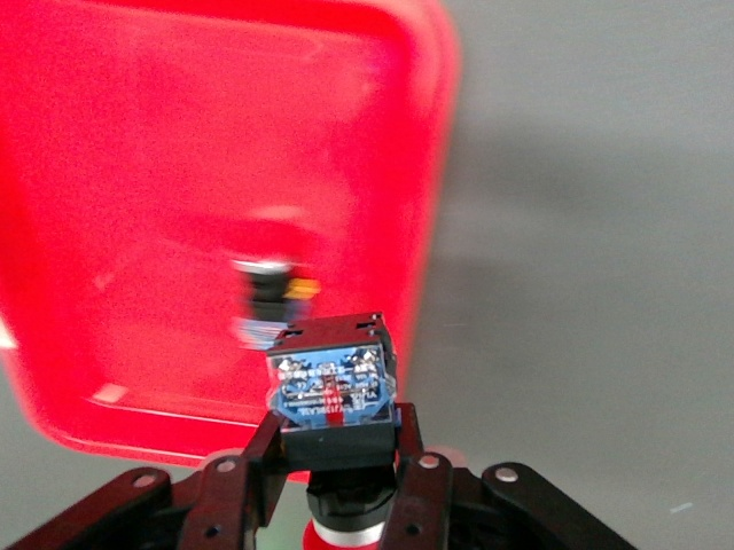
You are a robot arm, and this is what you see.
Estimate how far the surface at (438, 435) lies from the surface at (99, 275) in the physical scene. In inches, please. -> 11 inches.
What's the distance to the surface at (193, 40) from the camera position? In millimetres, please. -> 223 millimetres.
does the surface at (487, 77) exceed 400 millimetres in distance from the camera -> No.
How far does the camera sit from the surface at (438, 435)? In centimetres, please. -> 35 centimetres.
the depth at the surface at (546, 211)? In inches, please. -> 10 inches.
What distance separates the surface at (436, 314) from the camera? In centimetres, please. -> 29 centimetres.
